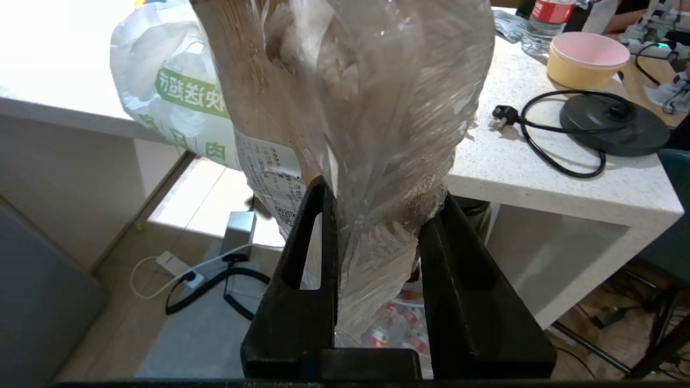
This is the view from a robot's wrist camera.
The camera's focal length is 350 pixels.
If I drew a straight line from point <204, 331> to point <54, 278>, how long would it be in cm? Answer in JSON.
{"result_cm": 44.0}
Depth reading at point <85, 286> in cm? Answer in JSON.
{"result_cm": 106.8}
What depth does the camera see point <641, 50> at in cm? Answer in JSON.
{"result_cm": 105.3}
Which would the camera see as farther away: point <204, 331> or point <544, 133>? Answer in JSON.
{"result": "point <204, 331>"}
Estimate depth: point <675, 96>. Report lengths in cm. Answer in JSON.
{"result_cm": 87.7}
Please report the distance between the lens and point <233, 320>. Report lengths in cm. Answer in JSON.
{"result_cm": 113.8}
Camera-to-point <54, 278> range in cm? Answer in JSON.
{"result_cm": 96.0}
